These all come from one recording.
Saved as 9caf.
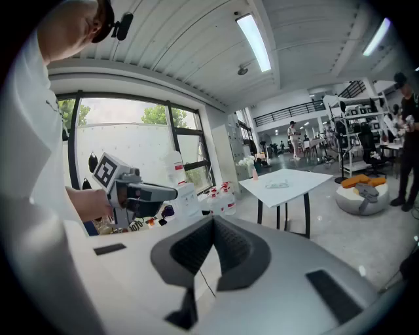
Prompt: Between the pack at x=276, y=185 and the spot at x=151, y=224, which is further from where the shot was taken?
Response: The spot at x=151, y=224.

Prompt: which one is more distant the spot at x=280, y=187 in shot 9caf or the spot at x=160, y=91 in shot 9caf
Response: The spot at x=160, y=91 in shot 9caf.

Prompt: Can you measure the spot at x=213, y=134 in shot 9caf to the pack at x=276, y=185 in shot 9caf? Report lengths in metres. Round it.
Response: ~2.1 m.

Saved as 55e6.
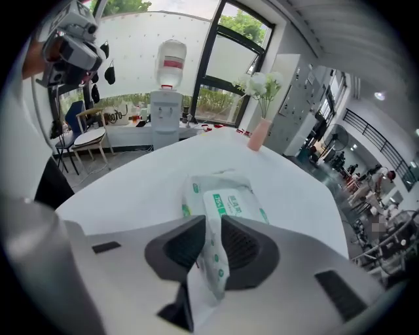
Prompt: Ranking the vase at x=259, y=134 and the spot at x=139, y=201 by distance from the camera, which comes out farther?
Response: The vase at x=259, y=134.

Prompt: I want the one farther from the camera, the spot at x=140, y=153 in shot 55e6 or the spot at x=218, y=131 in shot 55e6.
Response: The spot at x=140, y=153 in shot 55e6.

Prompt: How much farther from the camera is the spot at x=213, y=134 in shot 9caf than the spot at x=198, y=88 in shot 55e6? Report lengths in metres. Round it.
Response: 1.3 m.

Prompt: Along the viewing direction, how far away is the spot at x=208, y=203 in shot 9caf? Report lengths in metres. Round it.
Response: ~1.7 m.

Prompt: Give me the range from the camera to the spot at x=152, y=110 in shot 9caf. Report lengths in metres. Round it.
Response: ~1.6 m.

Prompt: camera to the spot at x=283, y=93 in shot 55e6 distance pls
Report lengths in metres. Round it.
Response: ~1.0 m.

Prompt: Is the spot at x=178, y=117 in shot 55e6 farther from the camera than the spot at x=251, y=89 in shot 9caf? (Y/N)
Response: N.

